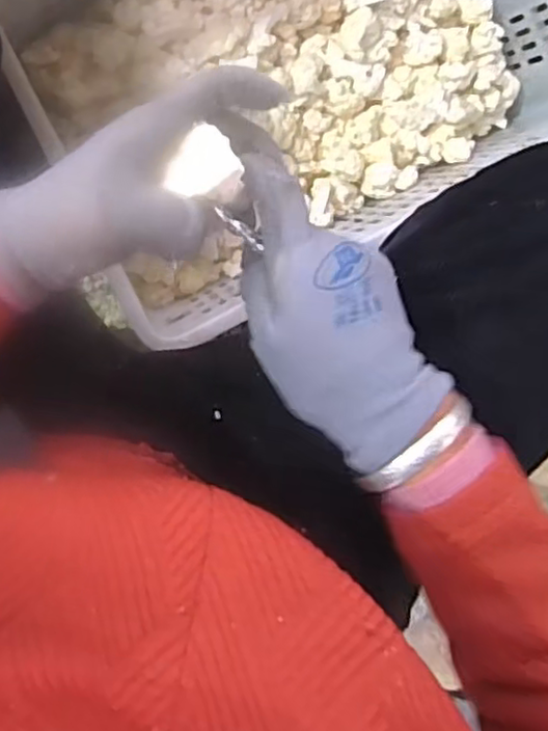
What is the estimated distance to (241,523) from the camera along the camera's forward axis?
9.48 inches

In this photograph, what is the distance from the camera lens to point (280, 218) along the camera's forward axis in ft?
1.032

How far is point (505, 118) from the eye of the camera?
77.3cm

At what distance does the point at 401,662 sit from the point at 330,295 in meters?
0.148

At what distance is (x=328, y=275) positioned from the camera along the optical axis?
319 mm

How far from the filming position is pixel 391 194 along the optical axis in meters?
0.694

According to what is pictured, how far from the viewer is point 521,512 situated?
33.7 centimetres

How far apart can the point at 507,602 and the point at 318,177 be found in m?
0.476

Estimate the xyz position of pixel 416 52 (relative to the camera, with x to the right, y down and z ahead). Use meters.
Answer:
(0.141, -0.327, 0.680)

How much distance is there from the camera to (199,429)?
430mm

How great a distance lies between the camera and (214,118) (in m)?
0.306

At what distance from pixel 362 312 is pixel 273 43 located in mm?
436

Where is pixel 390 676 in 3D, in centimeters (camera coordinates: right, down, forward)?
(2.9, 8.6, 23.0)

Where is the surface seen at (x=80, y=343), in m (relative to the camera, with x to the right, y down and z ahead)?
(-0.120, -0.017, 0.397)

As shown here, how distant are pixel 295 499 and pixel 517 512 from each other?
0.135 meters

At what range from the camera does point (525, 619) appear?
337 millimetres
